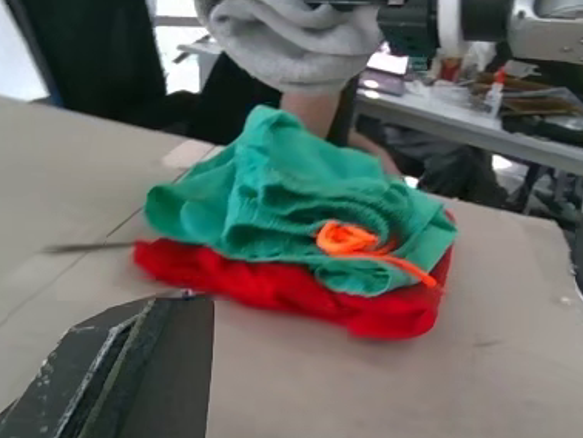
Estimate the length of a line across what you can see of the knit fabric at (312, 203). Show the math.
True size: about 17.7 cm
Edges: (196, 165), (446, 248)
Size in pixels = sqrt((446 - 196)^2 + (248 - 165)^2) = 263 px
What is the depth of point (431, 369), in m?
0.349
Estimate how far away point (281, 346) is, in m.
0.336
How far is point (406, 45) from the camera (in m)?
0.309
